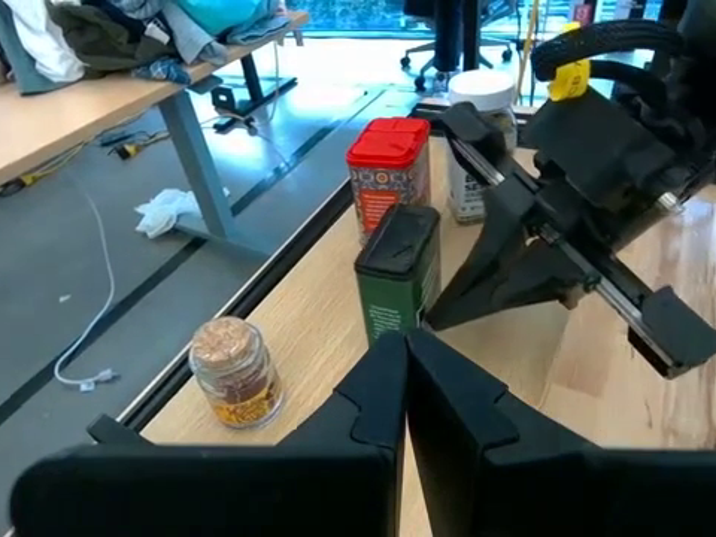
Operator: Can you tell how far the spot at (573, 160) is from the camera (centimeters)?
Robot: about 21.2 cm
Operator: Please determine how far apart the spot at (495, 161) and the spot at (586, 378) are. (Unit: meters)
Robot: about 0.266 m
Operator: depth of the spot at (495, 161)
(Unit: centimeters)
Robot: about 28.8 cm
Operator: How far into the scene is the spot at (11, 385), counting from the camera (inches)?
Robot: about 61.4 in
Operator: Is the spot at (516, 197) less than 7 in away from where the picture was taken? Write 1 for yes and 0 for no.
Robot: 0
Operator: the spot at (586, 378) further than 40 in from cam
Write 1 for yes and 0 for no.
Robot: 0
